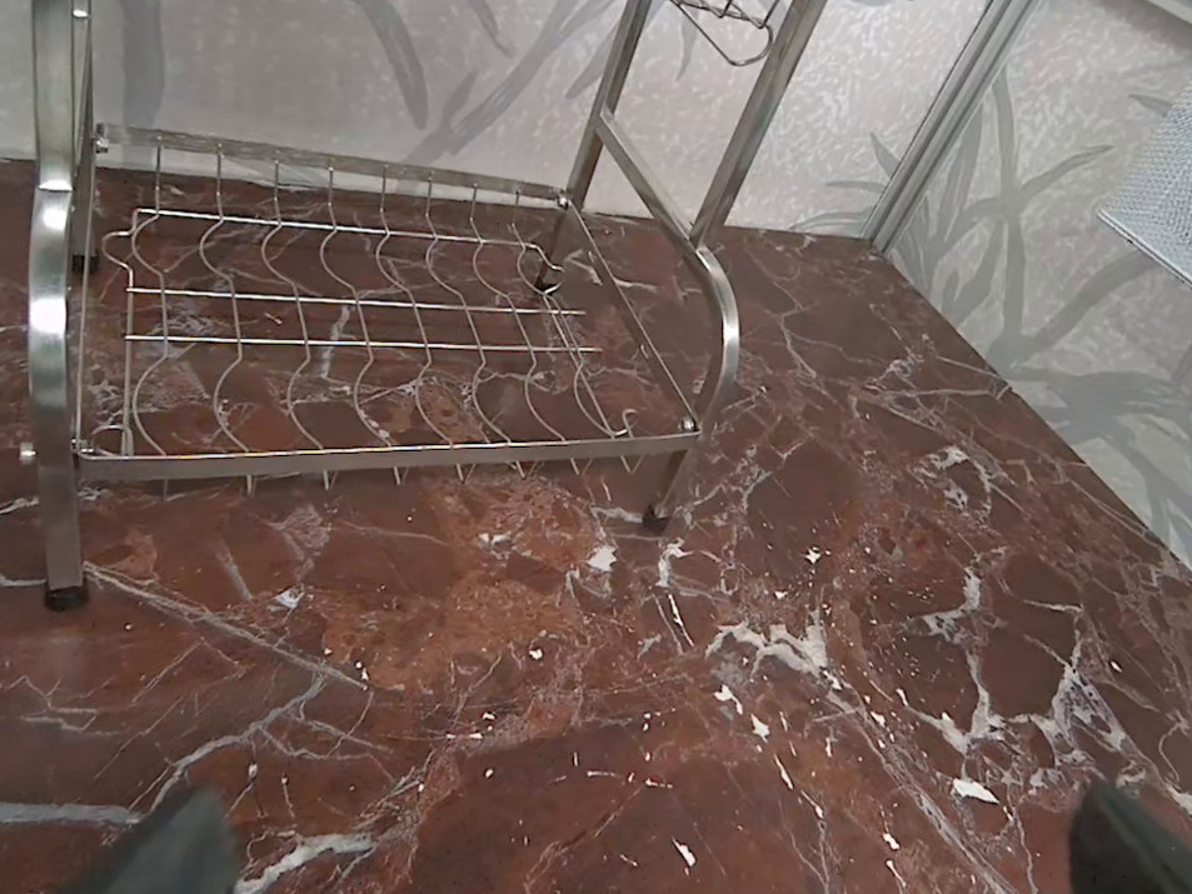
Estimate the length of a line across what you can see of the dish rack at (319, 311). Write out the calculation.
Real span ≈ 32.8 cm
Opposite edges: (34, 110), (778, 104)
Span in pixels = √((778 − 34)² + (110 − 104)²) = 744 px
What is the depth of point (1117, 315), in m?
0.860
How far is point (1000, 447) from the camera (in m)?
0.785
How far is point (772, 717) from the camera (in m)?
0.464
